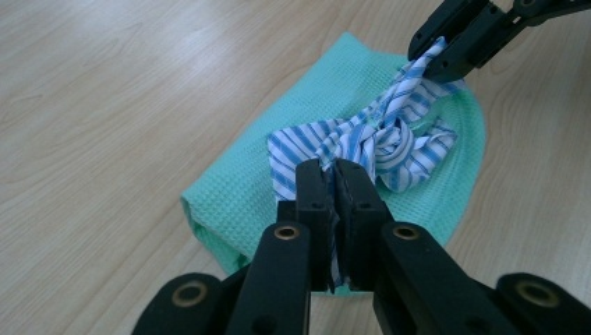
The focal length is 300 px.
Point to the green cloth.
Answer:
(239, 196)

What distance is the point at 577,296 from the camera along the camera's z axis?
0.476 feet

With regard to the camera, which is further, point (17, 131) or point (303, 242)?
point (17, 131)

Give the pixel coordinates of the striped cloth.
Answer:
[390,140]

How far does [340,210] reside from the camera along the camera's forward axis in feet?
0.296

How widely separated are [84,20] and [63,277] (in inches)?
9.04

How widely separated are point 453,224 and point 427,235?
0.357ft

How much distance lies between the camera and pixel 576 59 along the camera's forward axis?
21.7 centimetres

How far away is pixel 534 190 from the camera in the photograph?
0.171 m

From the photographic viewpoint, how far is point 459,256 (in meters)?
0.156

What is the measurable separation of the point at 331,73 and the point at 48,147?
196 mm

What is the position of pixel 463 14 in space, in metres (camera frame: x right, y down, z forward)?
(0.079, -0.072, 0.141)

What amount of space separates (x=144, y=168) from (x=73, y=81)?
109 mm

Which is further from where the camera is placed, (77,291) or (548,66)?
(548,66)

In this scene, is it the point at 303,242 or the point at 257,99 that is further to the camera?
the point at 257,99

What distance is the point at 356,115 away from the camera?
188 millimetres

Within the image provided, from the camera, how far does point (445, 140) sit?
17.2 centimetres

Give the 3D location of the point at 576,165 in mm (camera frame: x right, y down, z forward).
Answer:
(166, -1, 178)

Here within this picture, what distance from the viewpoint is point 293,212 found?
0.291 feet
